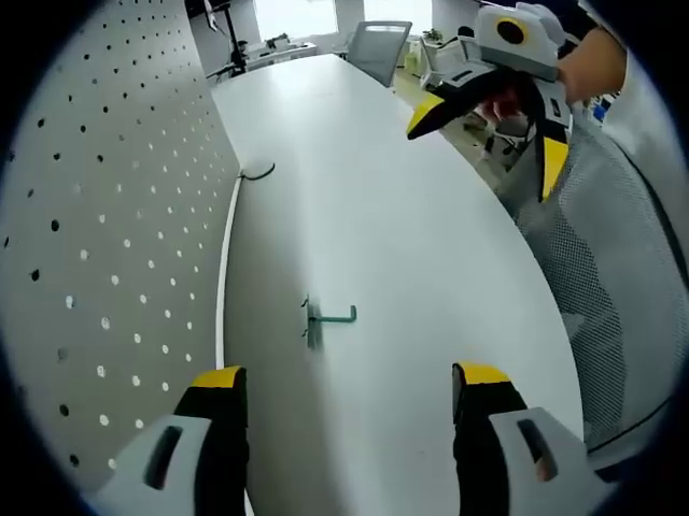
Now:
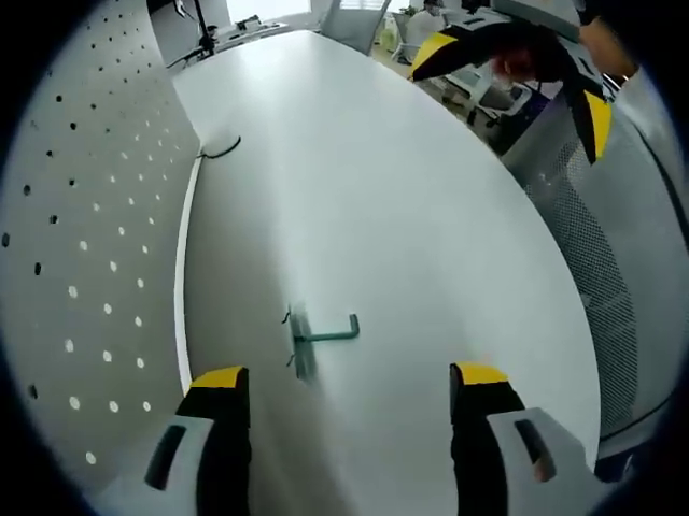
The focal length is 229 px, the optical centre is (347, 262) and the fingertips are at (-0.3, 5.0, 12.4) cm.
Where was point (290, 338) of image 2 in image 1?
[306, 318]
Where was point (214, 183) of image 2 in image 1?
[252, 202]
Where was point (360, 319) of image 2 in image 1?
[358, 310]
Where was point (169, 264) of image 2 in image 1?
[212, 274]
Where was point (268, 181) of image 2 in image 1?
[298, 203]
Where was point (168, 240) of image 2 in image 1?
[210, 251]
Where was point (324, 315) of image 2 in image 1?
[333, 302]
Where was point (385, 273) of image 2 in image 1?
[383, 277]
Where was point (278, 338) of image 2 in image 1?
[296, 317]
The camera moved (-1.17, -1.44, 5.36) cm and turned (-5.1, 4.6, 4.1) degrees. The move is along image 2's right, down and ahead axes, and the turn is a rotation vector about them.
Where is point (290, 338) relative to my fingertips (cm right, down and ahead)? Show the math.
Match in image 1: (306, 318)
Lens distortion: small
Corrected for the turn = (306, 318) rotated by (5.1, -4.6, -4.1) degrees = (291, 301)
Parallax in y = 301 - 338 = -37 px
Pixels from centre = 301 - 262 = 39 px
Depth = (focal length * move down - pixels from centre * move ahead) / parallax = (229 * (-1.44) - 39 * 5.36) / (-37) = (-329.76 - 209.04) / (-37) = -538.8 / (-37) = 14.6 cm
Right of the camera ≈ -3.8 cm
Down from the camera ≈ 5.2 cm
Offset = (right, down, depth) - fingertips = (-3.8, 5.2, 14.6) - (-0.3, 5.0, 12.4) = (-3.5, 0.2, 2.2) cm
Would closing now pinch that exact spot? no
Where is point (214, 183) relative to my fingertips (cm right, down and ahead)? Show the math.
Match in image 1: (252, 202)
Lens distortion: too large to triangulate
Depth ≈ 20.3 cm
Right of the camera ≈ -14.1 cm
Down from the camera ≈ -8.5 cm
Offset = (right, down, depth) - fingertips = (-14.1, -8.5, 20.3) - (-0.3, 5.0, 12.4) = (-13.8, -13.5, 7.9) cm
Would closing now pinch that exact spot? no
